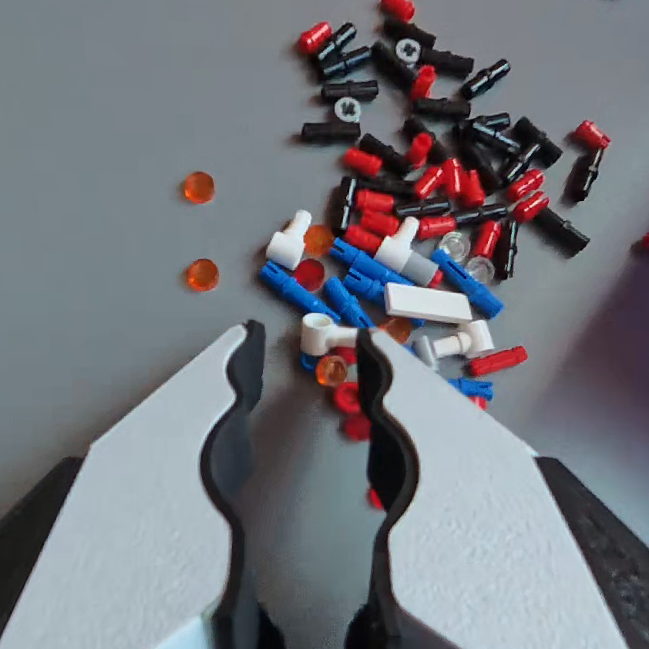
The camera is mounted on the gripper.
Operator: What's the camera depth reading for the spot at pixel 267,483? Answer in a sentence.
Robot: The camera depth at the spot at pixel 267,483 is 14.9 cm.
Operator: Looking at this photo, would you say the spot at pixel 438,577 is nearer to the camera than the spot at pixel 263,272? (yes/no)
Robot: Yes.
Operator: Along the viewing direction, how far away is the spot at pixel 361,72? Answer in a sentence.
Robot: Seen from the camera, the spot at pixel 361,72 lies at a depth of 19.3 cm.
Operator: If I'm looking through this camera, how far away is the spot at pixel 195,576? Tell me briefly.
Robot: The spot at pixel 195,576 sits 7.2 cm from the camera.
